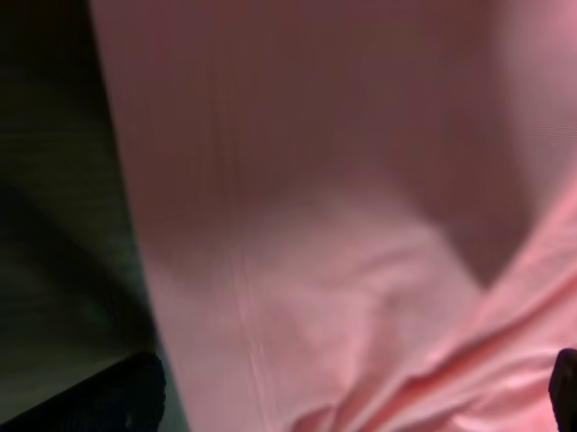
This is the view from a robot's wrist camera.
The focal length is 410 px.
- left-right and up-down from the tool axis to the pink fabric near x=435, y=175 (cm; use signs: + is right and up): (2.0, 4.2)
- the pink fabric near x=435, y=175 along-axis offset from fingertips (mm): 17
